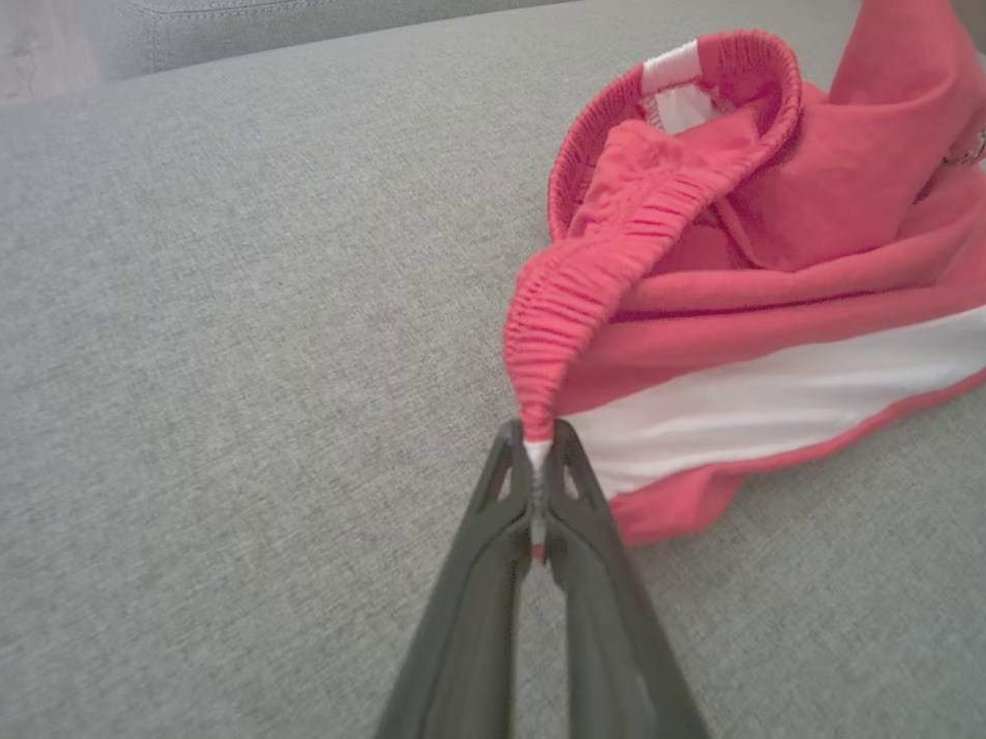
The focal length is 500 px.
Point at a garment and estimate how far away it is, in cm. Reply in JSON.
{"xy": [798, 275], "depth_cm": 12.8}
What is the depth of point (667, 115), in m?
0.17
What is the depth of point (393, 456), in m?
0.13
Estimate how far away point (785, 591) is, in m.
0.13
